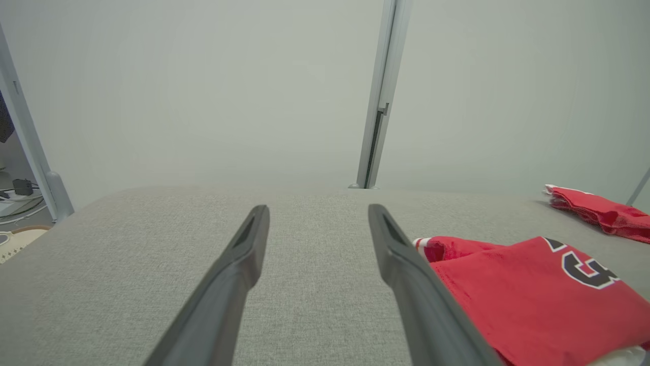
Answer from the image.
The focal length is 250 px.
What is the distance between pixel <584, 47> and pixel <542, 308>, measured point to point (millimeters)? 854
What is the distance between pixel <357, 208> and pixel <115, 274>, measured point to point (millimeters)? 323
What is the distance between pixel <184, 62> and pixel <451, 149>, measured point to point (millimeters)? 809
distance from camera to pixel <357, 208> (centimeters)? 41.0
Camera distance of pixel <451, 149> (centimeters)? 77.1
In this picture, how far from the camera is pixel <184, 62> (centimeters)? 64.0
